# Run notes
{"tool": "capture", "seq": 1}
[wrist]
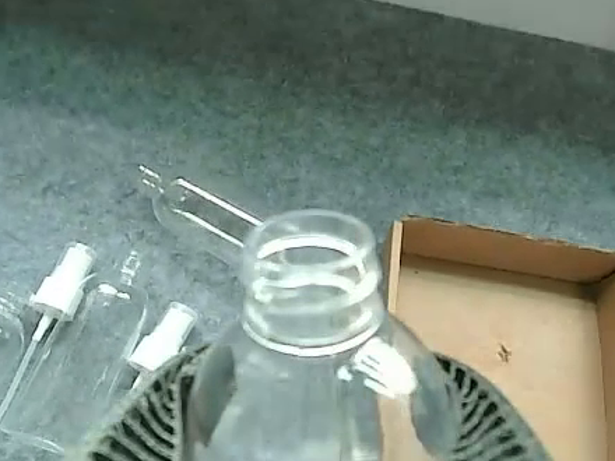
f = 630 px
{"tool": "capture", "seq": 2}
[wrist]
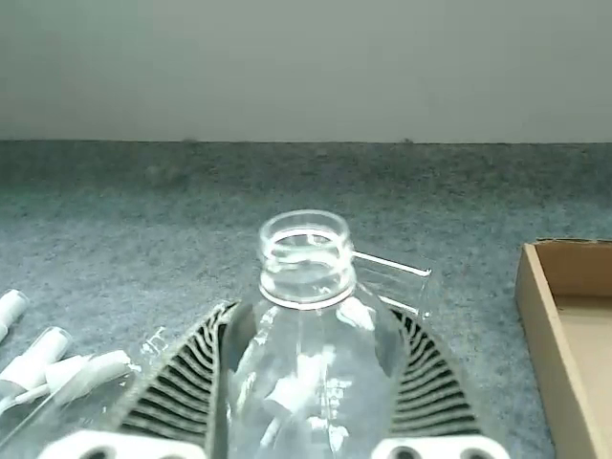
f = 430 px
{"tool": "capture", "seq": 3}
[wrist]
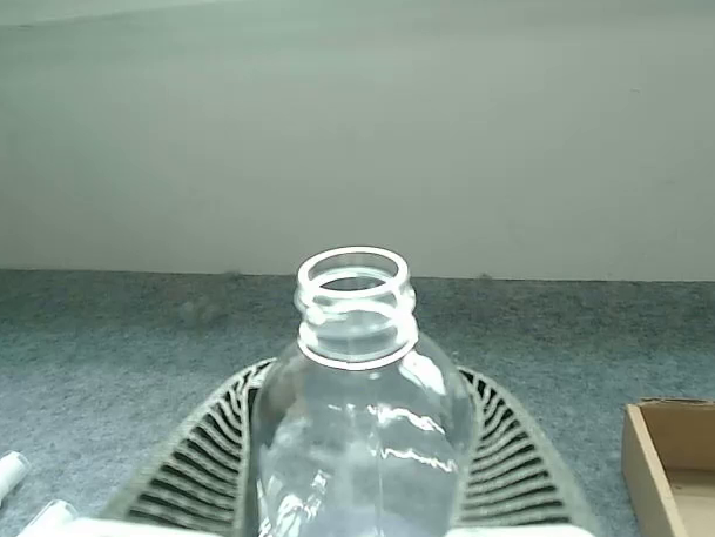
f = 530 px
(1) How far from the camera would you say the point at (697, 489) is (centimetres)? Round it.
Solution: 25 centimeters
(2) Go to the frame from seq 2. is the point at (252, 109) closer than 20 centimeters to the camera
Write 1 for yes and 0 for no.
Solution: 0
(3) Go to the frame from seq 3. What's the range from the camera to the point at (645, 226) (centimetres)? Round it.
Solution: 42 centimeters
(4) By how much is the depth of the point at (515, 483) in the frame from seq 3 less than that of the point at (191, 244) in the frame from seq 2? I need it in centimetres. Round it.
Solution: 26 centimeters
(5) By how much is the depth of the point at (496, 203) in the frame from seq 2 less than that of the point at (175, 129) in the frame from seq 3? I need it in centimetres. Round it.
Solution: 13 centimeters
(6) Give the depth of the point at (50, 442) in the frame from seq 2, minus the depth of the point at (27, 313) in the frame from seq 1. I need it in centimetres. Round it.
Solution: -14 centimeters
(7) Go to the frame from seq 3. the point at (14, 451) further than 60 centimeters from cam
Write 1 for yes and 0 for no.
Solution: 0
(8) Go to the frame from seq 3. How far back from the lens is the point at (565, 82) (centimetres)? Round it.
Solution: 39 centimeters
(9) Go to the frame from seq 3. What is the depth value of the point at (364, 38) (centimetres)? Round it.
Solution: 41 centimeters
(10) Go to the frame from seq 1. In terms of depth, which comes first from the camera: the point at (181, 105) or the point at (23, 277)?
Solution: the point at (23, 277)
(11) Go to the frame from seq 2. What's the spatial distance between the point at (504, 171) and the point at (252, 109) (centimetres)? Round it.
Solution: 26 centimeters
